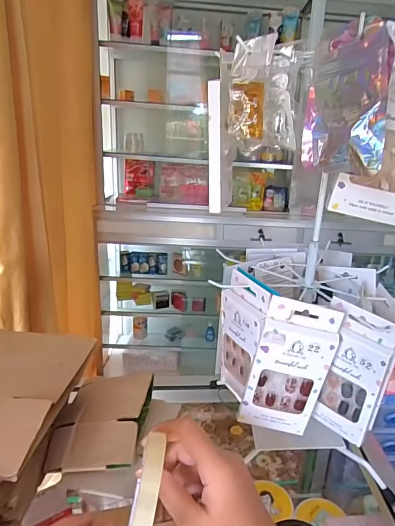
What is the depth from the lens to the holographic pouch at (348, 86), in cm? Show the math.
Opposite edges: (357, 20), (339, 172)
Physical size across the view ≈ 10.7 cm
Size in the image = √((357 − 339)² + (172 − 20)²) = 153 px
Focal length ≈ 390 px
Distance from the camera = focal length × physical size ÷ size in the image = 390 × 10.7 ÷ 153 = 27.3 cm
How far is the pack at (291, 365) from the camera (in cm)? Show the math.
Opposite edges: (310, 304), (273, 430)
Physical size across the view ≈ 12.7 cm
Size in the image = √((310 − 273)² + (430 − 304)²) = 131 px
Distance from the camera = focal length × physical size ÷ size in the image = 390 × 12.7 ÷ 131 = 37.8 cm
